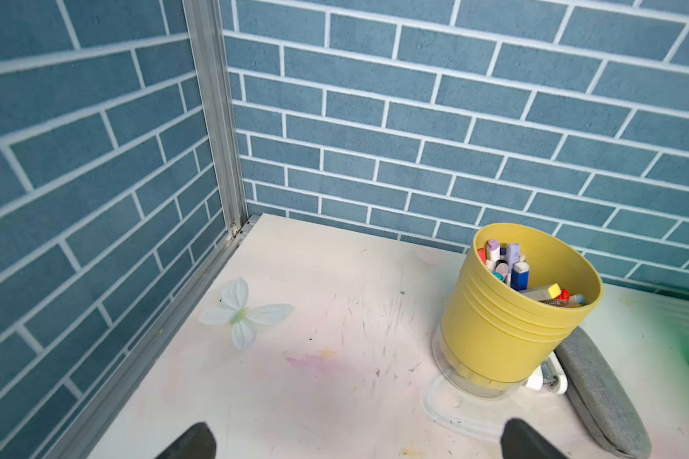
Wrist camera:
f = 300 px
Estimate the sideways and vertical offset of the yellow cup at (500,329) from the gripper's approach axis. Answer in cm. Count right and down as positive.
(12.9, 8.8)
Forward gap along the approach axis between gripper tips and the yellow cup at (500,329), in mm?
147
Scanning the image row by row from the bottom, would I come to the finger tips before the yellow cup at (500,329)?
yes
